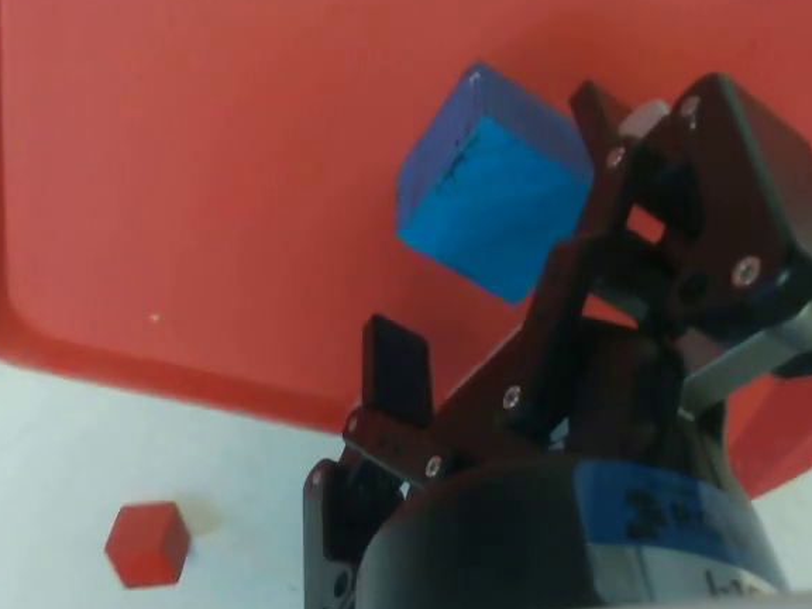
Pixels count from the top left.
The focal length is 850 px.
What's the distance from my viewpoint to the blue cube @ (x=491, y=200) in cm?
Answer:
24.2 cm
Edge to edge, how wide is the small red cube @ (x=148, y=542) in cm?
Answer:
4.2 cm
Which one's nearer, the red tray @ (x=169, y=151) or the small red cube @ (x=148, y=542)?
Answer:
The red tray
